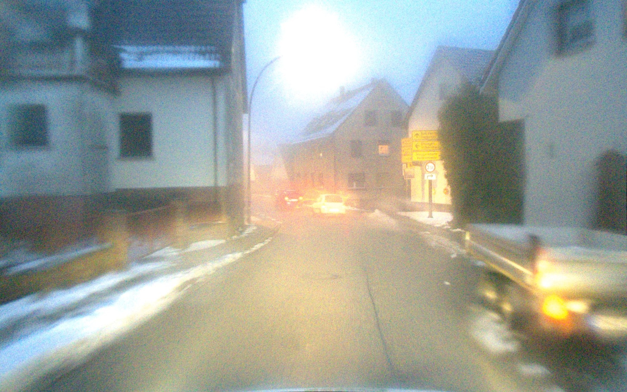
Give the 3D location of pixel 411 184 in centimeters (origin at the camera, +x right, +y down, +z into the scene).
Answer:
(613, -50, 3461)

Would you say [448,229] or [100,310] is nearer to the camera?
[100,310]

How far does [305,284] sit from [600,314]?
15.9 feet

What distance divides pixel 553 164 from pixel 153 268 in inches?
386

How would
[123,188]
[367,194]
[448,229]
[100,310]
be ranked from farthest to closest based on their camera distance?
[367,194], [448,229], [123,188], [100,310]

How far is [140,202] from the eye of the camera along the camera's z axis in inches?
533

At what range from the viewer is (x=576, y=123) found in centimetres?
1252

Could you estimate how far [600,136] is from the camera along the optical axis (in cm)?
1189

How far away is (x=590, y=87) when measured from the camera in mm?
12123

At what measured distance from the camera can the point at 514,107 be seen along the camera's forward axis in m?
14.5

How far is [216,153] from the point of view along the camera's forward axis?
1543cm

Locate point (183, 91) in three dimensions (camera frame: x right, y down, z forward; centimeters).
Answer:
(-392, -279, 1524)

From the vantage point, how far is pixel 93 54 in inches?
527

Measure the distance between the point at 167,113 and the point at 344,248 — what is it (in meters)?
6.27

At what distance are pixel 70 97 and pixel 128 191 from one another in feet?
11.3

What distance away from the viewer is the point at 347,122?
5001 cm

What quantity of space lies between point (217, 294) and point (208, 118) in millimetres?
8417

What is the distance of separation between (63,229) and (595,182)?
33.7ft

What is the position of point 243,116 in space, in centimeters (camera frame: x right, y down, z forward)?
(-343, -332, 2393)

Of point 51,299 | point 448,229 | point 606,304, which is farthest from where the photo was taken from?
point 448,229

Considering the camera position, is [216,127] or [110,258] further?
[216,127]

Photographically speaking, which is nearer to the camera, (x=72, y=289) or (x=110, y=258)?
(x=72, y=289)

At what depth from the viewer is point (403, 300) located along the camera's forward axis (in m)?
7.65
